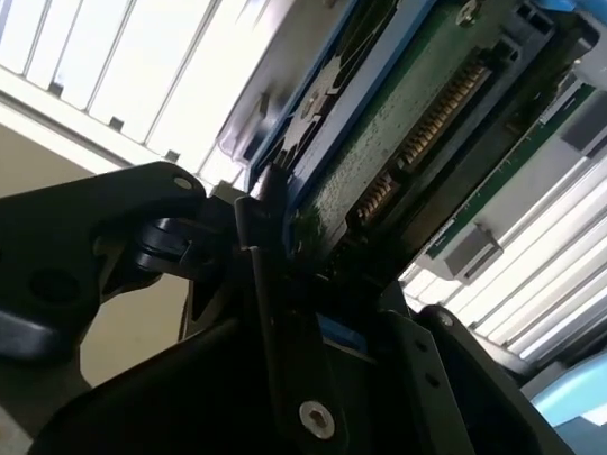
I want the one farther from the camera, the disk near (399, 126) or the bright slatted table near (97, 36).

bright slatted table

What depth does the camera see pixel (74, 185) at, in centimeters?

9.0

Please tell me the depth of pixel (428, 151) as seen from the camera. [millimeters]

99

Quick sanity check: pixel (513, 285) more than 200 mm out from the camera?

Yes

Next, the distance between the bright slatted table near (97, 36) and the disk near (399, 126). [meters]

0.228

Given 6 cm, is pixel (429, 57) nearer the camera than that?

No

